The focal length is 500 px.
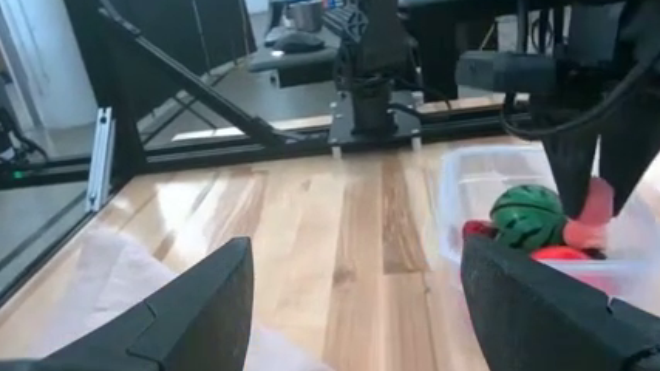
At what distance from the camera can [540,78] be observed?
0.267 meters

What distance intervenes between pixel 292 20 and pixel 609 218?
3.791 feet

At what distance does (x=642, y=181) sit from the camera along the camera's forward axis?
19.93 inches

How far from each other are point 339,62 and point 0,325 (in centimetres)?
48.3

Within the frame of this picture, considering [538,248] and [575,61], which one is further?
[538,248]

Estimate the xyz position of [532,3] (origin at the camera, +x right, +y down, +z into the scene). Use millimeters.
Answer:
(408, -368, 1015)

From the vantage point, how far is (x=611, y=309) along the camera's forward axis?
0.073 metres

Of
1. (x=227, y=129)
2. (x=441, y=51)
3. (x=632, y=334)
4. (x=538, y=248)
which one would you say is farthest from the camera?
(x=441, y=51)

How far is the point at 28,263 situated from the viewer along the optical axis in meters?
0.531

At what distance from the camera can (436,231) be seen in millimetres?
483

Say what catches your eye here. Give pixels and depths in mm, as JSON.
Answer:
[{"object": "green striped ball", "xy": [526, 215], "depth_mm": 355}]

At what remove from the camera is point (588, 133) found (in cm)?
29.1

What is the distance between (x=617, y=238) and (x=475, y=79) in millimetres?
137

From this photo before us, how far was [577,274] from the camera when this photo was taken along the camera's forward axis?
27.9 cm

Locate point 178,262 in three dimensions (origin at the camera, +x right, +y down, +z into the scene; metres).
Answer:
(-0.151, 0.076, 0.497)

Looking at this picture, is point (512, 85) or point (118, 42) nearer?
point (512, 85)

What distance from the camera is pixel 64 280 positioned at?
0.496 metres

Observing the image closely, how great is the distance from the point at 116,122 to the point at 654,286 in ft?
2.140
